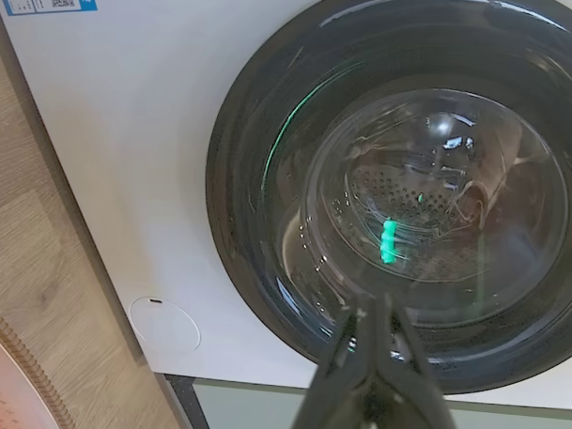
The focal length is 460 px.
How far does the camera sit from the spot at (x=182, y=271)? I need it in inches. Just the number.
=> 25.7
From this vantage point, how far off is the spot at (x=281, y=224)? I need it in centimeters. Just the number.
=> 54.2
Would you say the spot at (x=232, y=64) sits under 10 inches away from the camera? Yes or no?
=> no
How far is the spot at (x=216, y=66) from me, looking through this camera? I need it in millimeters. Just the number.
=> 492
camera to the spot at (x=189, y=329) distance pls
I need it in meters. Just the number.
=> 0.712
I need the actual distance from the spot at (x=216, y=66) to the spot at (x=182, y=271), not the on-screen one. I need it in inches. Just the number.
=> 11.2
